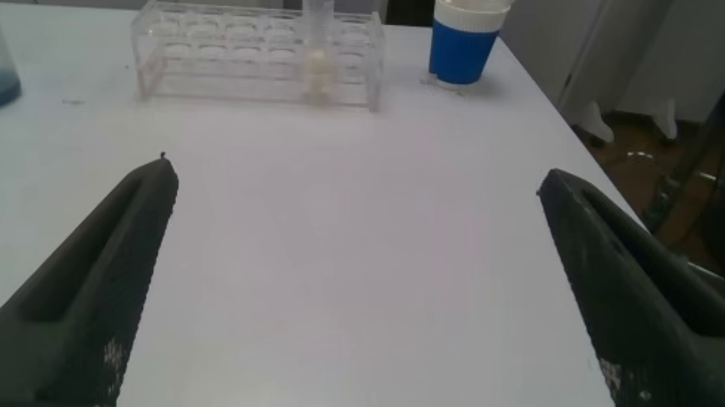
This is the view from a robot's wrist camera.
Depth of point [316, 106] from the viewer?
=> approx. 48.4 cm
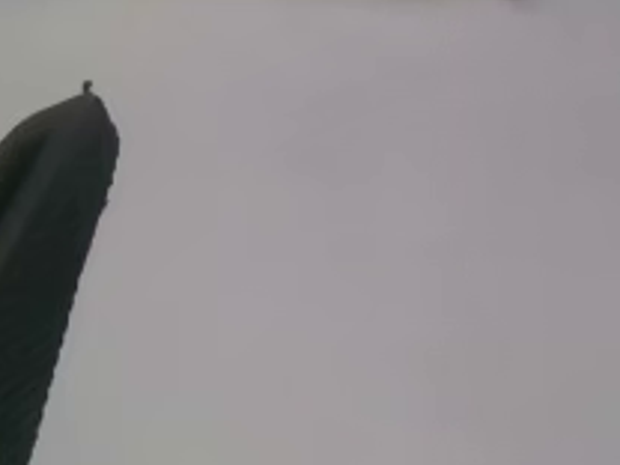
Depth of point [236, 31] from the viewer?
=> approx. 44.9 cm
